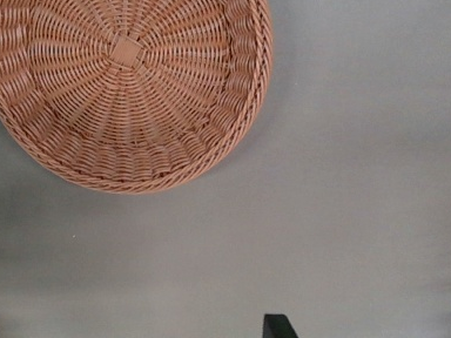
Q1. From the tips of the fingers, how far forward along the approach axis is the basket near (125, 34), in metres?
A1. 0.346 metres.

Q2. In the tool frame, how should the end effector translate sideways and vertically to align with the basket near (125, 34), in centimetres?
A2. 3.0 centimetres left / 14.6 centimetres up.

